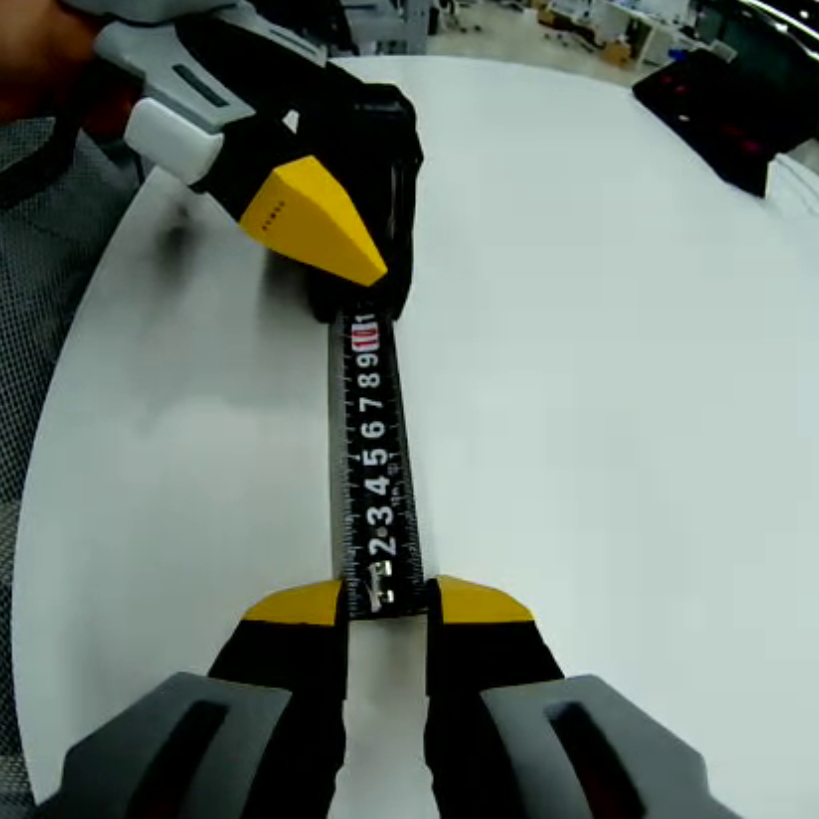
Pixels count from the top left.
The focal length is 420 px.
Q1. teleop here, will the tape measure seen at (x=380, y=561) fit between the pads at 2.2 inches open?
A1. yes

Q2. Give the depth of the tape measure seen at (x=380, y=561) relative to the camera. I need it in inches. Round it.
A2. roughly 4 inches

